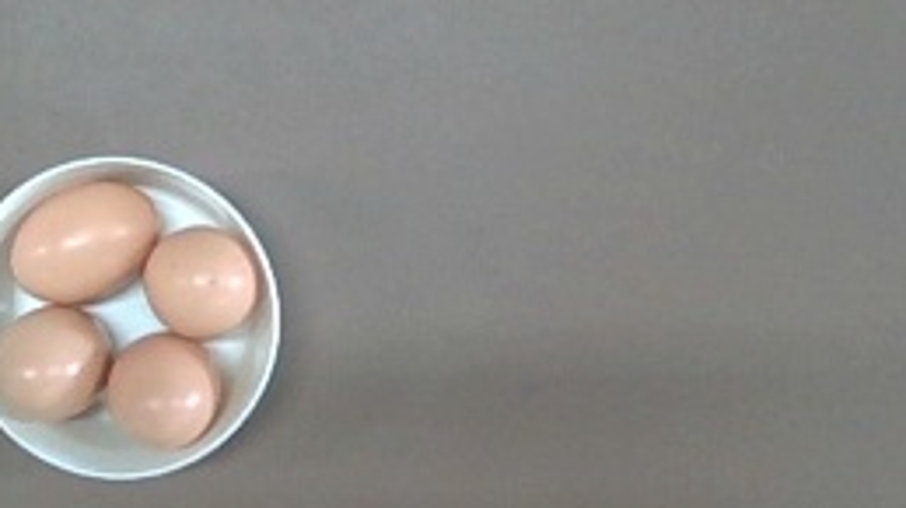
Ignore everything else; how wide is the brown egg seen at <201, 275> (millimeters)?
42 mm

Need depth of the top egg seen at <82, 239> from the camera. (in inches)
19.8 in

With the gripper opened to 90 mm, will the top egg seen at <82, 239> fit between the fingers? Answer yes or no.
yes

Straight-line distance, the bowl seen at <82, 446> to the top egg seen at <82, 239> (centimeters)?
7.8 cm

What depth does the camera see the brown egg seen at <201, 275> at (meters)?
0.492 m

